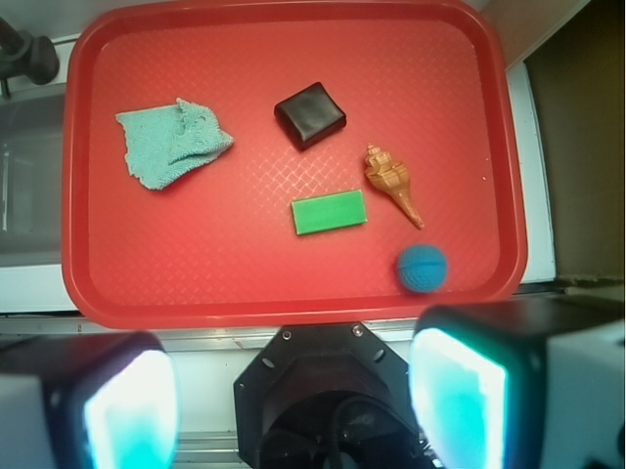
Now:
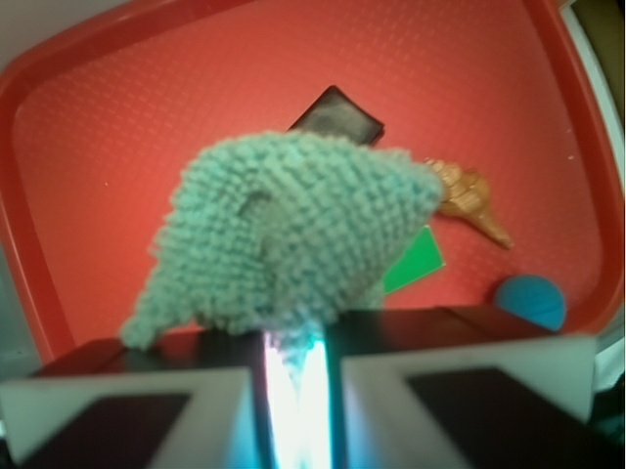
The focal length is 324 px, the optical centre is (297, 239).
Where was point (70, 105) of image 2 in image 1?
[143, 52]
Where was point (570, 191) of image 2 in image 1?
[479, 202]
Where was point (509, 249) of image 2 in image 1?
[420, 229]
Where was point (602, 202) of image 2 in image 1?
[504, 216]
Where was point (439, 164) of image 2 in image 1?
[376, 149]
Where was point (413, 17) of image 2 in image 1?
[389, 56]
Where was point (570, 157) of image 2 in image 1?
[484, 178]
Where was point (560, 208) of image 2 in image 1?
[468, 212]
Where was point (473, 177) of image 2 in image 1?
[398, 163]
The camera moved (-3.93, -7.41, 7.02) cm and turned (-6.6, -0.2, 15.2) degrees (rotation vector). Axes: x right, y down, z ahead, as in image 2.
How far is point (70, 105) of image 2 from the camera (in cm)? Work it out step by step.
Same point in image 1: (143, 52)
Lens distortion: too large to triangulate
Depth ~ 19.6 cm
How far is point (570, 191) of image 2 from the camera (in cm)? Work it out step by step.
Same point in image 1: (479, 202)
Lens distortion: too large to triangulate
Depth ~ 20.3 cm
